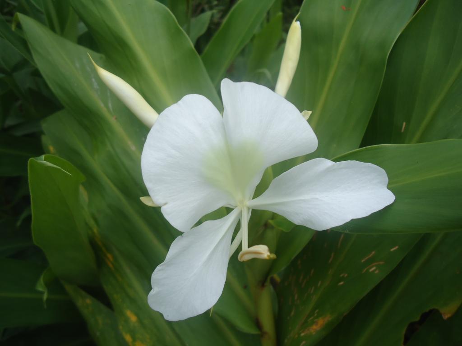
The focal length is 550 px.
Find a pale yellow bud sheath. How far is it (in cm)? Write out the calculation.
Location: (289, 58)
Opposite edges: (281, 95), (295, 18)
Apparent span = √((295 - 281)² + (95 - 18)²) = 78 px
Actual span ≈ 3.7 cm
Depth = focal length · actual span / apparent span = 550 · 3.7 / 78 = 26.1 cm
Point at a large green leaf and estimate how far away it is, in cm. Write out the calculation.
Location: (106, 156)
Opposite edges: (22, 15), (253, 331)
Apparent span = √((253 - 22)² + (331 - 15)²) = 391 px
Actual span ≈ 21.7 cm
Depth = focal length · actual span / apparent span = 550 · 21.7 / 391 = 30.5 cm
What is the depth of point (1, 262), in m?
0.335
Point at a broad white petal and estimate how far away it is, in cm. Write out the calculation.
Location: (327, 193)
Opposite edges: (248, 204), (390, 191)
Apparent span = √((390 - 248)² + (204 - 191)²) = 143 px
Actual span ≈ 5.7 cm
Depth = focal length · actual span / apparent span = 550 · 5.7 / 143 = 21.9 cm
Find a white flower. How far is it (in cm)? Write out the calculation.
Location: (230, 178)
Opposite edges: (152, 274), (316, 139)
Apparent span = √((316 - 152)² + (274 - 139)²) = 212 px
Actual span ≈ 8.5 cm
Depth = focal length · actual span / apparent span = 550 · 8.5 / 212 = 22.1 cm
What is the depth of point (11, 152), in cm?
37.5
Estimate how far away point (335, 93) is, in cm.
28.6
